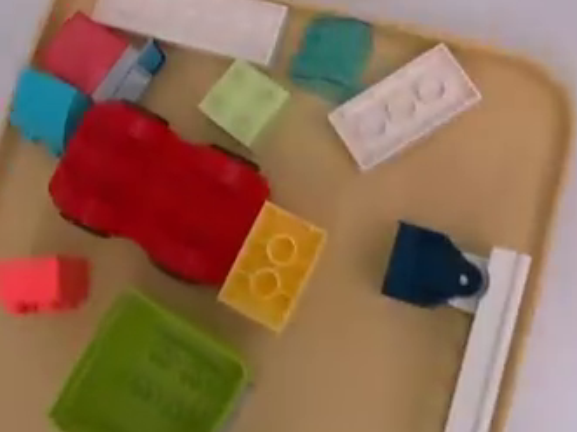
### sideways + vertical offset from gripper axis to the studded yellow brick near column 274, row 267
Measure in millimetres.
left 3, then down 108

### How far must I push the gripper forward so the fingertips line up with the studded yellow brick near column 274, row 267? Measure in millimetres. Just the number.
176

